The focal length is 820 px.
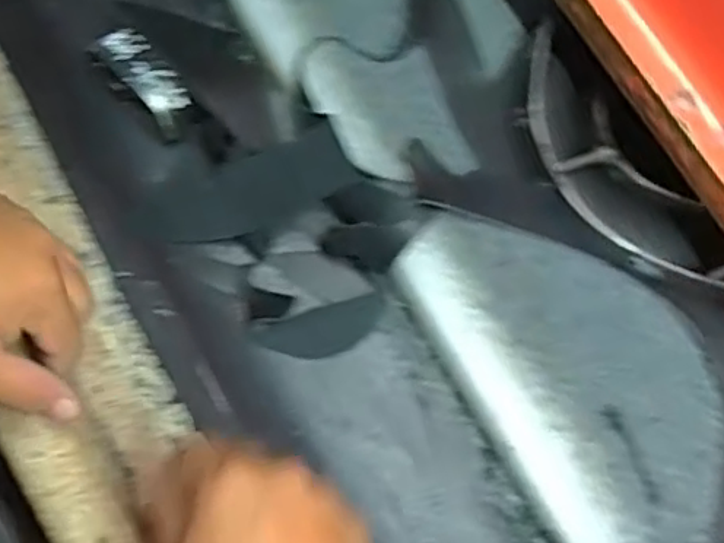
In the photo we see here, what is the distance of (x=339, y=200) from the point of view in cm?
46.8

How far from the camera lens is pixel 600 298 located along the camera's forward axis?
0.49 m

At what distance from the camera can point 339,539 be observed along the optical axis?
341 mm

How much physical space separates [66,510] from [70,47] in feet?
0.86

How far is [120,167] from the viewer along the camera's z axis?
465 millimetres

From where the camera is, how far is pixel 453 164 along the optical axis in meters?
0.49

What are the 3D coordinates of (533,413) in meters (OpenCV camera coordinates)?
(0.092, 0.077, 0.473)

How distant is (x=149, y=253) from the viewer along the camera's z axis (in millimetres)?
471

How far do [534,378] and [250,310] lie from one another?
0.16m

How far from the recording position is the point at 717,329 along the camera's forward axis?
0.50 metres

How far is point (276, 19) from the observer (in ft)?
1.58

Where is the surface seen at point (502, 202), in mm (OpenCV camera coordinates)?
(78, -40, 474)

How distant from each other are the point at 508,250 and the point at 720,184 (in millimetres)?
111

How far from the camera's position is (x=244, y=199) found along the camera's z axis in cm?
46.9

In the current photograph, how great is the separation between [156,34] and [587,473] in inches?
13.64

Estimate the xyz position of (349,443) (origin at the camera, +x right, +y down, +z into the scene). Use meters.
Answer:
(-0.008, 0.097, 0.483)

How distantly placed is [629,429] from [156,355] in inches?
10.35

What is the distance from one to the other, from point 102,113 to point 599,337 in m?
0.31
